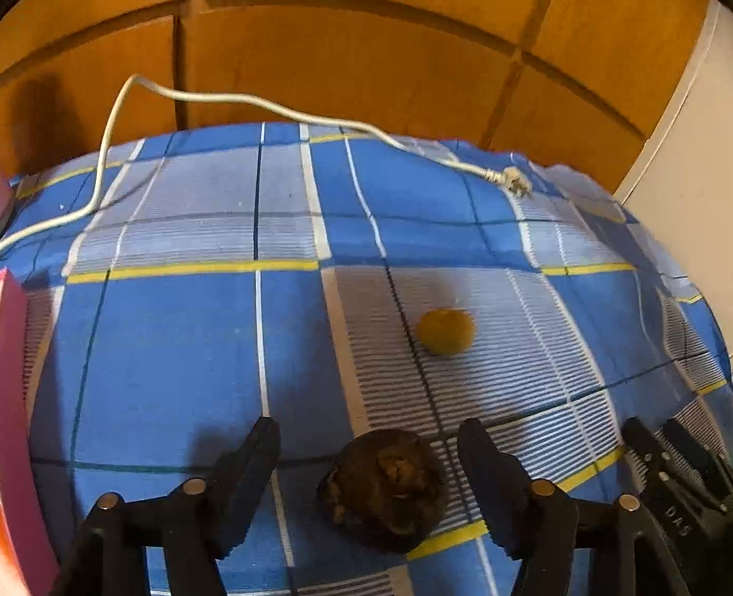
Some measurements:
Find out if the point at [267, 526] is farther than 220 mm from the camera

No.

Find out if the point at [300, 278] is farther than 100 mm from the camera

Yes.

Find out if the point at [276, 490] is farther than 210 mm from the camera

No.

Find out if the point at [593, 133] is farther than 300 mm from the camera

Yes.

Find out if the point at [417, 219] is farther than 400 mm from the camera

No.

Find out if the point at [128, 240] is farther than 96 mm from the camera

Yes.

